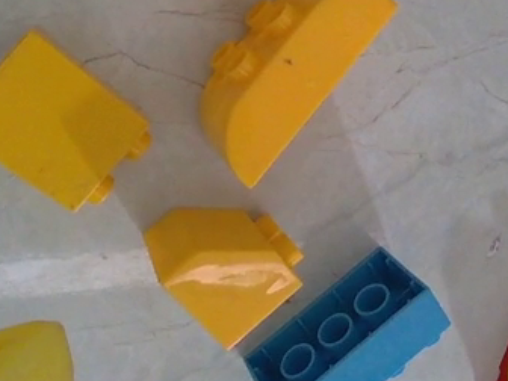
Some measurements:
- What's the horizontal offset of the blue lego located at x=316, y=371 from the tool tip in this view?
- Right: 0.9 cm
- From the camera, how far is the blue lego located at x=316, y=371?
A. 32.1 cm
B. 19.3 cm
- B
